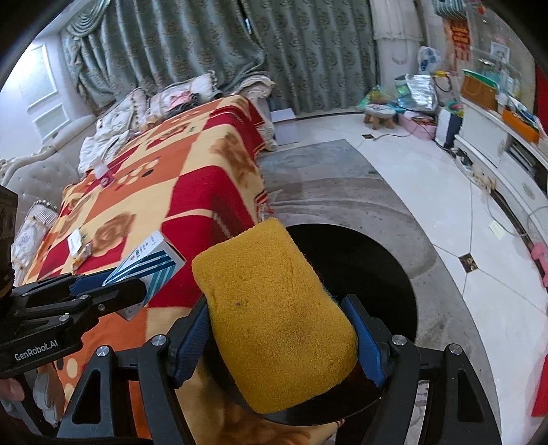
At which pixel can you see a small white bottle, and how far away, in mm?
(102, 173), 451 mm

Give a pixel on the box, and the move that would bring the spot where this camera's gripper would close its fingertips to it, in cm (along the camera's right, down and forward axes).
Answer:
(150,260), offset (-8.9, -2.4, 0.1)

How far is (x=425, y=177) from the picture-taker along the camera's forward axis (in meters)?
0.930

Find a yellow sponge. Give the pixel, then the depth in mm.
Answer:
(274,308), 94 mm

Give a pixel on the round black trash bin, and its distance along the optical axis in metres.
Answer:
[370, 267], 0.207 metres

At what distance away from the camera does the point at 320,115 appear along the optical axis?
5.618ft

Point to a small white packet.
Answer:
(73, 241)

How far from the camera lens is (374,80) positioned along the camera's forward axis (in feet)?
4.990

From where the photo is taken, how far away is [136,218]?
30.5 centimetres

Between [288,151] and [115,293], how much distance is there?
1376mm

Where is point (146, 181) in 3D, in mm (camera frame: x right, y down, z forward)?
(-287, -138, 392)

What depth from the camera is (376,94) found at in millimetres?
1363

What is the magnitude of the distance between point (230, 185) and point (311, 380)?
13.61 inches

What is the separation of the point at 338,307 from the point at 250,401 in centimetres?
6.0

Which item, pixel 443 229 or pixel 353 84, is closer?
pixel 443 229

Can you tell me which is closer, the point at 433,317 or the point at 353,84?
the point at 433,317

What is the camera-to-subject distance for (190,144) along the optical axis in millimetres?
465

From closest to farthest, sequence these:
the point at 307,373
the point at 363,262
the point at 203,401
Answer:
1. the point at 307,373
2. the point at 203,401
3. the point at 363,262

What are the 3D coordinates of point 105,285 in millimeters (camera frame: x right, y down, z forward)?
(-110, 28, 102)

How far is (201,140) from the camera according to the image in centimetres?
45.9

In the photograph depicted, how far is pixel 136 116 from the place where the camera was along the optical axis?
4.350ft

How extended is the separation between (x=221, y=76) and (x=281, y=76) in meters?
0.552

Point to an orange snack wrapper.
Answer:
[84, 255]
